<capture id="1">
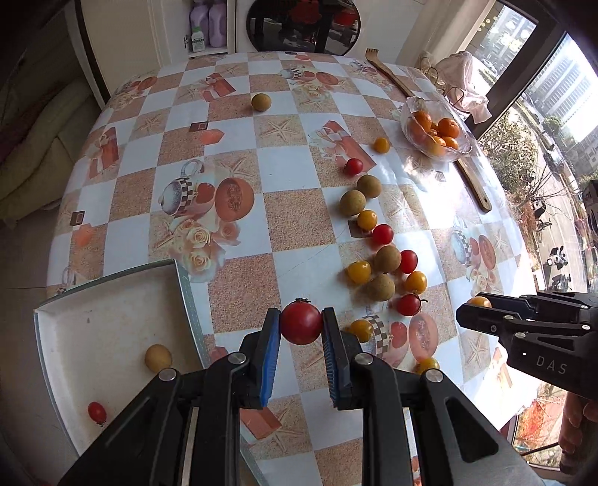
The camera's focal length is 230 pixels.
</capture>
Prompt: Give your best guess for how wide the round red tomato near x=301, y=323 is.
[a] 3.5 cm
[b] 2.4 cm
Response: b

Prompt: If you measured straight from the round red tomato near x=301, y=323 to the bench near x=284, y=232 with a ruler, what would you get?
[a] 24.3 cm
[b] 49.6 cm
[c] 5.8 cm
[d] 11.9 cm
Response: d

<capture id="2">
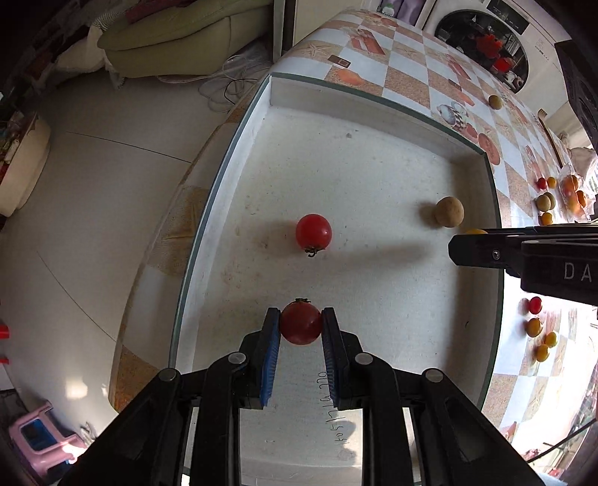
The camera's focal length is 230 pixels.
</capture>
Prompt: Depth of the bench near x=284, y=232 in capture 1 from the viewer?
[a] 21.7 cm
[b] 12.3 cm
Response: a

